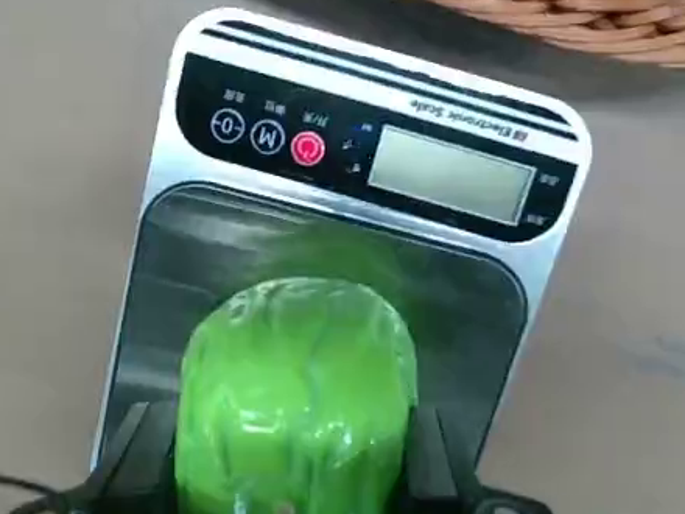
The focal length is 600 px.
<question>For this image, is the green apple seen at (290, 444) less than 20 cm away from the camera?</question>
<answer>Yes.</answer>
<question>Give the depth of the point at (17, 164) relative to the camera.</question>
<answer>Roughly 23.3 cm.</answer>
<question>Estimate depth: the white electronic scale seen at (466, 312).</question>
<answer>Roughly 21.4 cm.</answer>
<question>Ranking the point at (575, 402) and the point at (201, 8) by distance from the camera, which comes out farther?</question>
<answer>The point at (575, 402).</answer>
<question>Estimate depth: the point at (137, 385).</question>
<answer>Roughly 22.3 cm.</answer>
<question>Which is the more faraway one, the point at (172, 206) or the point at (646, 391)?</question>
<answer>The point at (646, 391).</answer>
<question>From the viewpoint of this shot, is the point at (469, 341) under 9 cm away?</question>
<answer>No.</answer>
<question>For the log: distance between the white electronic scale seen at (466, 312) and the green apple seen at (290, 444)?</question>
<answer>Roughly 11.9 cm.</answer>
